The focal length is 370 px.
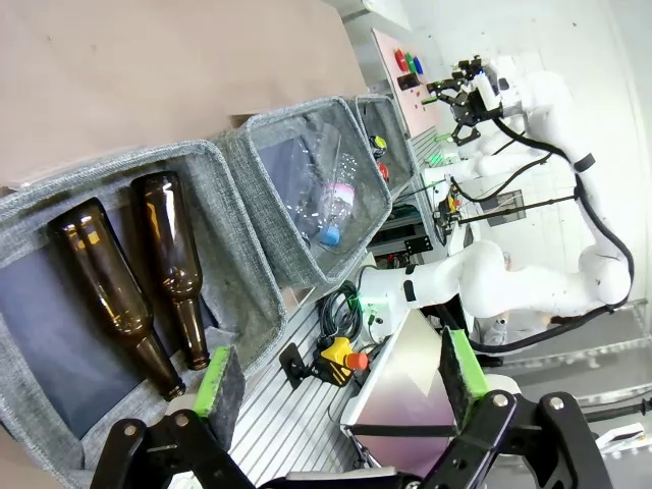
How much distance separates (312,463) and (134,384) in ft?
1.751

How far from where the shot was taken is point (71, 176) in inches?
8.27

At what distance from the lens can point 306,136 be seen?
2.083ft

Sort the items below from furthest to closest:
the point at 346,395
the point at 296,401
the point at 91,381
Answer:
1. the point at 346,395
2. the point at 296,401
3. the point at 91,381

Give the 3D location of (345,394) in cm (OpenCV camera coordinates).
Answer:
(4.7, 36.0, 87.0)

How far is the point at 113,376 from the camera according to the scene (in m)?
0.283

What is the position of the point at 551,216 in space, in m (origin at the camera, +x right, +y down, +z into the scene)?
(2.076, -0.309, 2.971)

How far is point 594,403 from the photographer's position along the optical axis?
2.238m

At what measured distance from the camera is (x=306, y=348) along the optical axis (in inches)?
30.47

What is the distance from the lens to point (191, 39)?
1.414 ft

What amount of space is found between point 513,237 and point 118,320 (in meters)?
3.524

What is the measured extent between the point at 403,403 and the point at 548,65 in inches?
121.13

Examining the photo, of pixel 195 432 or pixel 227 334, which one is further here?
pixel 227 334

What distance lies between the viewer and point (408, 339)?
1.146 meters

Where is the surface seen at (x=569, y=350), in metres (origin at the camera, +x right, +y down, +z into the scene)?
(2.317, 0.964, 2.898)

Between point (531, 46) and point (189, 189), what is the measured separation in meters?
3.343

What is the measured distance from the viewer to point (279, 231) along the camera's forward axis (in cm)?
41.9

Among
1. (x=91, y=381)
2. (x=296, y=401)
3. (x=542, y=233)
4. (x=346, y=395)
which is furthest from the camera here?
(x=542, y=233)

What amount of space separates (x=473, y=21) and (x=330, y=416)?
3290 mm

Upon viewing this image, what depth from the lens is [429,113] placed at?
2.312 meters

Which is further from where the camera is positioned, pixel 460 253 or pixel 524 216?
pixel 524 216

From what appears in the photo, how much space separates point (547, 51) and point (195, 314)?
11.286ft

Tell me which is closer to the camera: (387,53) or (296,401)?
(296,401)
